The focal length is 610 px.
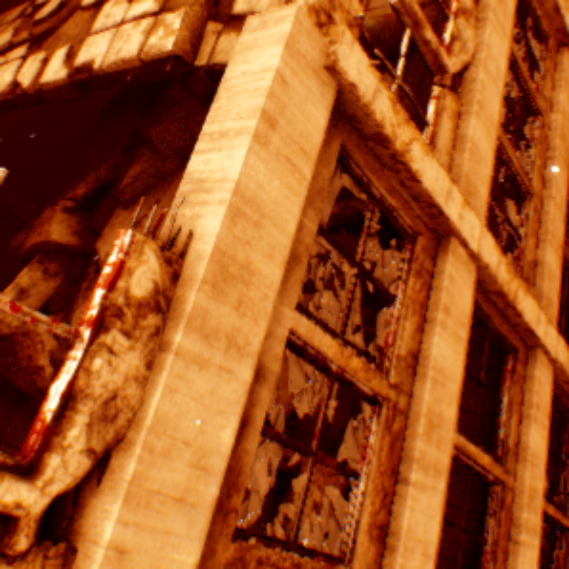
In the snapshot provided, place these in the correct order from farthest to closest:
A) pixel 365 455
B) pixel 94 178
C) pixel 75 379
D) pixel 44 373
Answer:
pixel 94 178 > pixel 44 373 > pixel 365 455 > pixel 75 379

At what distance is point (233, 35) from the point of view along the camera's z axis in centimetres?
493

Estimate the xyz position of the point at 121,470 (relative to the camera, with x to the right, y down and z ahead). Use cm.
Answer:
(-77, 83, 301)

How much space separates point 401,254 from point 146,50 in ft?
9.64

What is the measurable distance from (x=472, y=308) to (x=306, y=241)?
10.4 feet

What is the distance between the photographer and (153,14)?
527cm

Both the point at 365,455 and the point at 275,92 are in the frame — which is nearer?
the point at 275,92

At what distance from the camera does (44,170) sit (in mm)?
11199

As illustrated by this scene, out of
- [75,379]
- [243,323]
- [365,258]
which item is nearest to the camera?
[75,379]

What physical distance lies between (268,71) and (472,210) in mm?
3272

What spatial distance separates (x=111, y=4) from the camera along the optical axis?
19.1ft

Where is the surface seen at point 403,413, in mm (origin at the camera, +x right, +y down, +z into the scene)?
(961, 1002, 5575)

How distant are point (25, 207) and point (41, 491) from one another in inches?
325

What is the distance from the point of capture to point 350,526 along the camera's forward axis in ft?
16.6

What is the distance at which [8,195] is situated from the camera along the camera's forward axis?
967 centimetres

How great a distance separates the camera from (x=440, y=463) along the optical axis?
5.88m

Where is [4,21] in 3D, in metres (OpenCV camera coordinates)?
(-4.17, -3.89, 8.15)

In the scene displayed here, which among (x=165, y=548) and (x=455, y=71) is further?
(x=455, y=71)

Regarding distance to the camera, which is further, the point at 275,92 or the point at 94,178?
the point at 94,178

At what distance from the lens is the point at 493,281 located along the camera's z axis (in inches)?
268

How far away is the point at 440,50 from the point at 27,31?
5.09m

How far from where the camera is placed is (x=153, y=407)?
307 centimetres

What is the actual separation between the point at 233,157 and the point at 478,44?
4.58 meters
